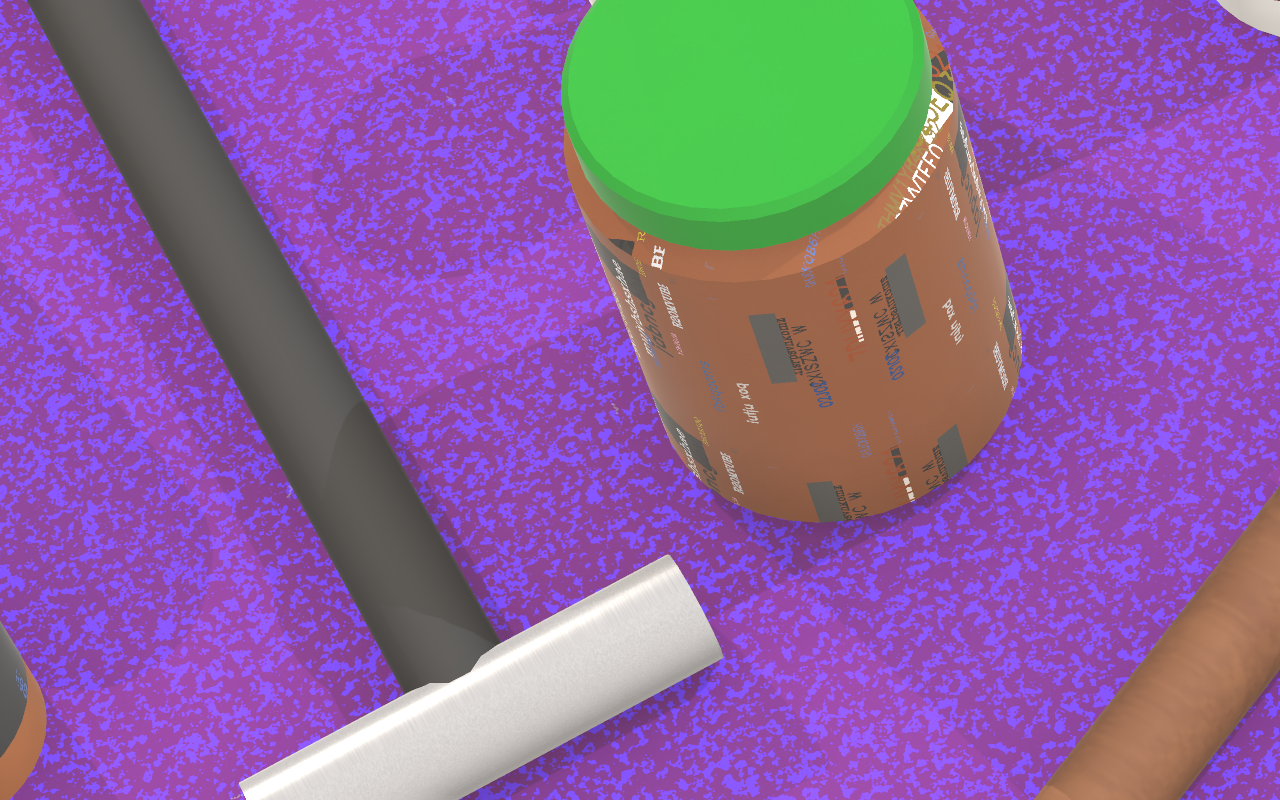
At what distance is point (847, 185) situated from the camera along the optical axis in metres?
1.140

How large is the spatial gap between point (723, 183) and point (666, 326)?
50mm

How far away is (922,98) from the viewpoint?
1.152 meters

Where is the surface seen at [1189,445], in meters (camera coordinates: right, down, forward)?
(0.126, 0.010, 1.233)

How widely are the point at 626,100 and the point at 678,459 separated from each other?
128mm

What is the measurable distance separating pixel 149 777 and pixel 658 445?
14.2 centimetres

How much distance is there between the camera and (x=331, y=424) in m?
1.255

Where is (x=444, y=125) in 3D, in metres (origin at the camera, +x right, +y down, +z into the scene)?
(-0.048, -0.068, 1.328)

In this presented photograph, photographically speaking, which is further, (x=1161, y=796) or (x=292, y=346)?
(x=292, y=346)

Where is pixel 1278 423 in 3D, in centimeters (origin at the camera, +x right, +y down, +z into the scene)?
(14.6, 0.5, 123.1)

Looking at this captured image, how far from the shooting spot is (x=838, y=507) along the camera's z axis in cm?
122.9

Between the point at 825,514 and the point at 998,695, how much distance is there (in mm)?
60

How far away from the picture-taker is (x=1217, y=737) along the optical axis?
1174 millimetres

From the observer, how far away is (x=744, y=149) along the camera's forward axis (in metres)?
1.147

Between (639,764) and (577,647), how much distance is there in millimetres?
32

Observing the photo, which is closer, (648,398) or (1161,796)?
(1161,796)

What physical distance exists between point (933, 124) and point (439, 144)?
0.199m

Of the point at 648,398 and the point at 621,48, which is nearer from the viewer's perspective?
the point at 621,48

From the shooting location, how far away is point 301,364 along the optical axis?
126.6cm

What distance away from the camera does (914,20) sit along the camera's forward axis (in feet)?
3.795

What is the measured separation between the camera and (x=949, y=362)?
1204mm
